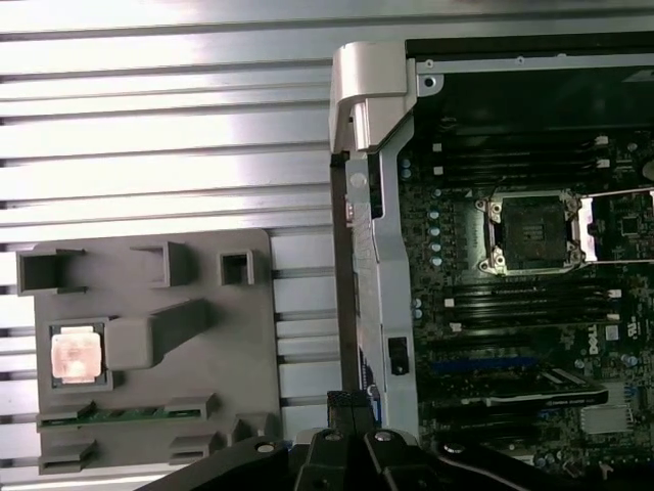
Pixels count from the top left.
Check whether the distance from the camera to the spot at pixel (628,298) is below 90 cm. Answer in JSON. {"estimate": true}
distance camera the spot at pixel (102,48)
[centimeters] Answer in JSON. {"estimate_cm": 38.4}
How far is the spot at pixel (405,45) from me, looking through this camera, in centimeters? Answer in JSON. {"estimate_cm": 21.5}
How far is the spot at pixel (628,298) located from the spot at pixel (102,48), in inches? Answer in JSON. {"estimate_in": 21.5}
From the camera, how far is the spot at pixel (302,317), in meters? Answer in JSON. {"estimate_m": 0.382}
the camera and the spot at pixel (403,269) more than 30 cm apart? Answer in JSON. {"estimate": false}
